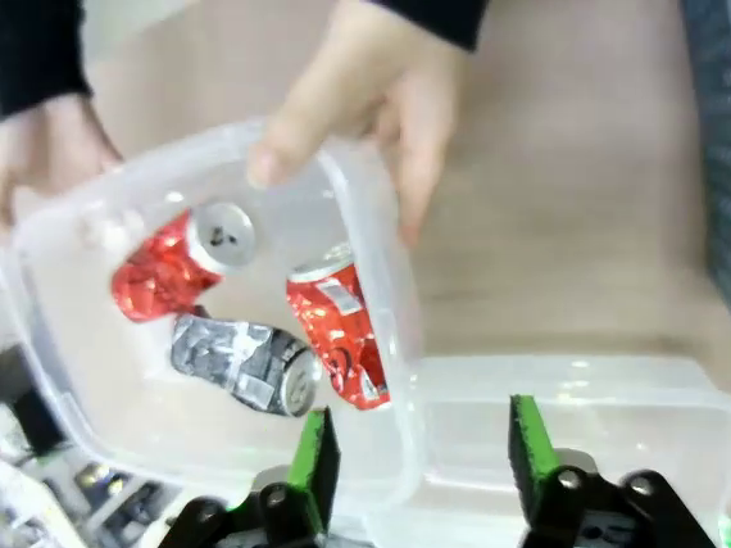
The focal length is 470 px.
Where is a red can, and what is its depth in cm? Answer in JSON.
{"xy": [326, 300], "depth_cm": 26.8}
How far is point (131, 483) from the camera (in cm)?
174.1
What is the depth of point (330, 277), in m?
0.266
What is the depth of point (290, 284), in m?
0.273
